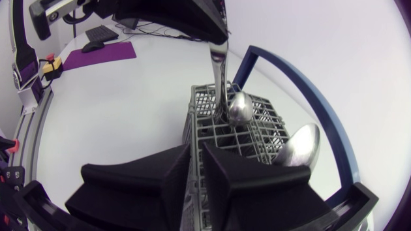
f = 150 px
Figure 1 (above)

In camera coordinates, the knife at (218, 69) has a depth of twelve centimetres.
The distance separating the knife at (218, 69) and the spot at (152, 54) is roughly fifty-seven centimetres.
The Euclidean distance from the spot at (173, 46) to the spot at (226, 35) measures sixty-nine centimetres.
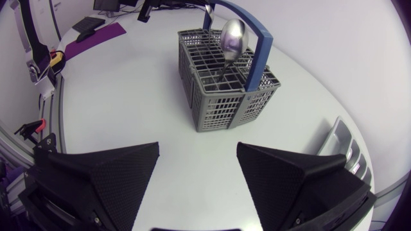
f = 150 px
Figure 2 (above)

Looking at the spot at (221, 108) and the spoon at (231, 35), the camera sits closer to the spoon at (231, 35).
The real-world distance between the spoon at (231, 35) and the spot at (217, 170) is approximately twenty-two centimetres.
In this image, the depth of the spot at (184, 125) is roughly thirty centimetres.
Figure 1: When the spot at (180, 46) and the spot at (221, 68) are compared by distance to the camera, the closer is the spot at (221, 68).
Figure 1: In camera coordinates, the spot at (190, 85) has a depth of forty-six centimetres.
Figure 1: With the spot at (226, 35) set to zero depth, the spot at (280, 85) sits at fifty-five centimetres.
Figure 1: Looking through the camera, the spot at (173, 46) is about sixty-nine centimetres away.
